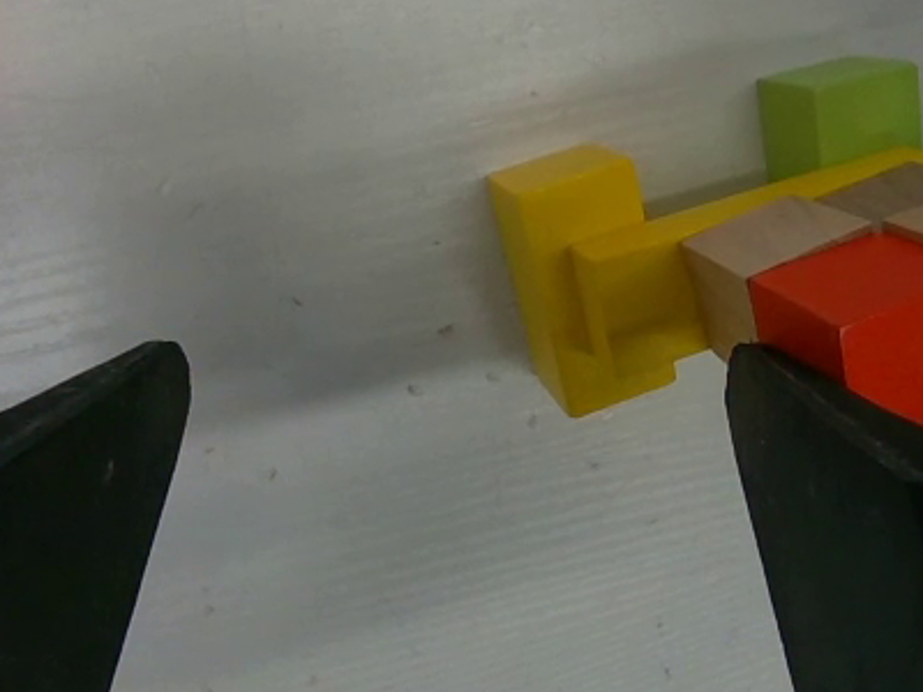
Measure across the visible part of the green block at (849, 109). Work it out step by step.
Physical size ~ 3.3 cm
Endpoints: (762, 130), (920, 93)
Apparent size = sqrt((920 - 762)**2 + (130 - 93)**2) = 162 px
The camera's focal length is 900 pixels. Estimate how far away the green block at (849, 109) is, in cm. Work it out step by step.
Distance from the camera = focal length * physical size / apparent size = 900 * 3.3 / 162 = 18.3 cm
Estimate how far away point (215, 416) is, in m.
0.195
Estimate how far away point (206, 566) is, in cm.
20.2
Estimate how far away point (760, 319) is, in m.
0.149
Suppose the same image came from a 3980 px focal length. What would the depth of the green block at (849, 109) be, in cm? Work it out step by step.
Distance from the camera = focal length * physical size / apparent size = 3980 * 3.3 / 162 = 81.1 cm
